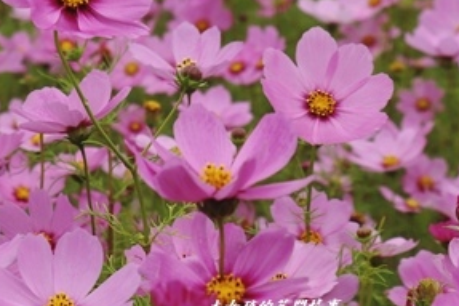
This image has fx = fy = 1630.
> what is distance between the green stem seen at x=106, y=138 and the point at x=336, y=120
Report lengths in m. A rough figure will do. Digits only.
0.12
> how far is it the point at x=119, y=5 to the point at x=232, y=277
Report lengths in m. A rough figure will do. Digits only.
0.13
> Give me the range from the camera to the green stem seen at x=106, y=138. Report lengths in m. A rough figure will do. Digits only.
0.71
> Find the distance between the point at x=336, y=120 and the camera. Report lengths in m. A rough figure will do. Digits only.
0.76
